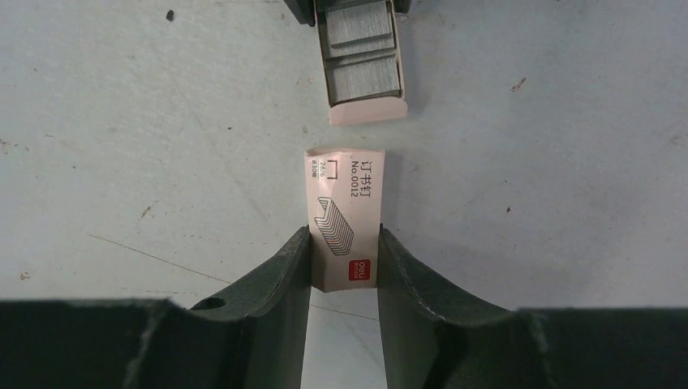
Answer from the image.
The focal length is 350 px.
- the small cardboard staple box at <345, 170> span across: 2.6 cm
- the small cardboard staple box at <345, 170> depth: 12.5 cm
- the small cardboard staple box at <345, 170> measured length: 5.4 cm
